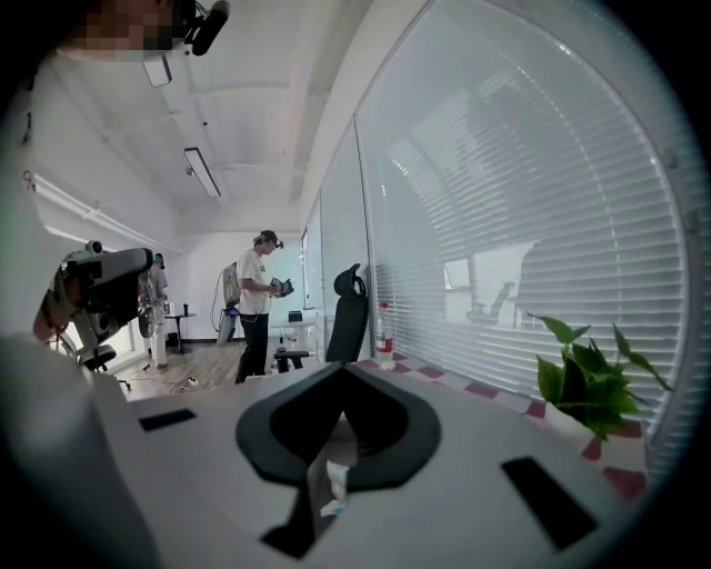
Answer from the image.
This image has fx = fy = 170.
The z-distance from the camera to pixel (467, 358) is 43.3 cm.
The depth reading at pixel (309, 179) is 265.6 cm.
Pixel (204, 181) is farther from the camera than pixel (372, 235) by 92.3 cm.
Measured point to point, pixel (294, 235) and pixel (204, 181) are 228.5 cm apart.
